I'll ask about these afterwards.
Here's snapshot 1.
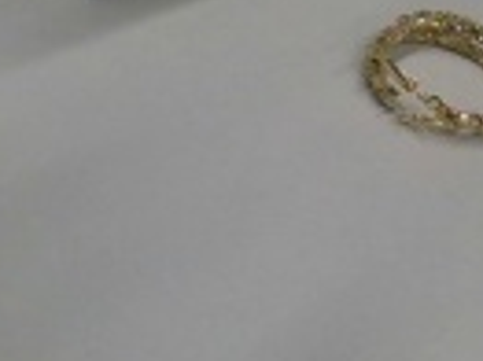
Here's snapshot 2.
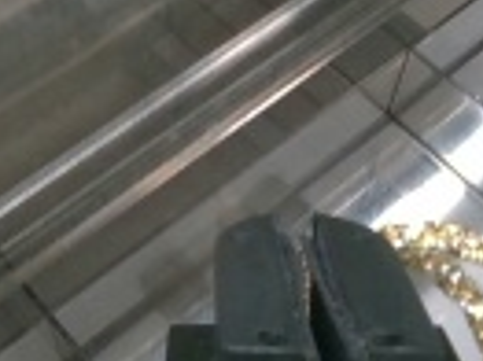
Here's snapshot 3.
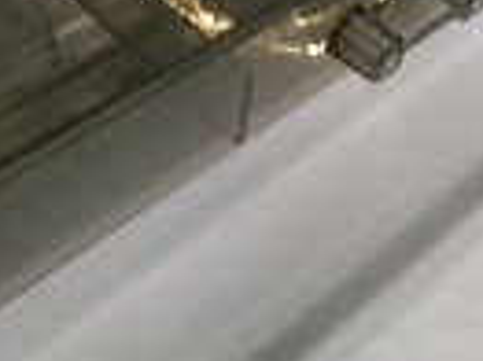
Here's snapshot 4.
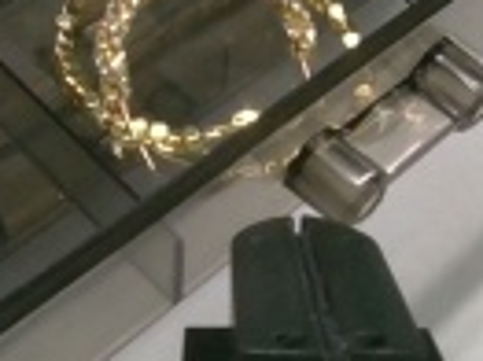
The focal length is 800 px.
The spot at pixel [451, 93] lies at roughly 11.5 centimetres from the camera.
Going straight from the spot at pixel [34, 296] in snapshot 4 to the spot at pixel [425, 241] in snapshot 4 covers 14.0 centimetres.
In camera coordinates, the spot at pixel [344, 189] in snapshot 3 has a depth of 22.7 centimetres.
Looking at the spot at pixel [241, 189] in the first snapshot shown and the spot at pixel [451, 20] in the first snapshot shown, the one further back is the spot at pixel [451, 20] in the first snapshot shown.
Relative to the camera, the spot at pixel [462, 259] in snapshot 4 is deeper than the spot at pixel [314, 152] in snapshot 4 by 10.9 centimetres.
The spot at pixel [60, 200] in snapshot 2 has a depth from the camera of 10.0 centimetres.
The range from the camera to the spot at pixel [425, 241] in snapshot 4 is 20.1 centimetres.
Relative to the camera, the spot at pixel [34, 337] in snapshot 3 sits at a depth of 19.4 centimetres.
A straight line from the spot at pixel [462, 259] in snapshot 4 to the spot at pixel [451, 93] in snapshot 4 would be 9.3 centimetres long.
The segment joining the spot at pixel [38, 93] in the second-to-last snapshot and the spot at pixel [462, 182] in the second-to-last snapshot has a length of 12.0 centimetres.
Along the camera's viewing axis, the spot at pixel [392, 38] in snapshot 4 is 10.4 centimetres out.
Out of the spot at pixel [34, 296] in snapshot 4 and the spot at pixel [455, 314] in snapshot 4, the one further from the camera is the spot at pixel [455, 314] in snapshot 4.
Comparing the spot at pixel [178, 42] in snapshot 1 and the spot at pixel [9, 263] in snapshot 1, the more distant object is the spot at pixel [178, 42] in snapshot 1.
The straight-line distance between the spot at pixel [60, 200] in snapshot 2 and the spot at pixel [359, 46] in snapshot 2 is 4.9 centimetres.
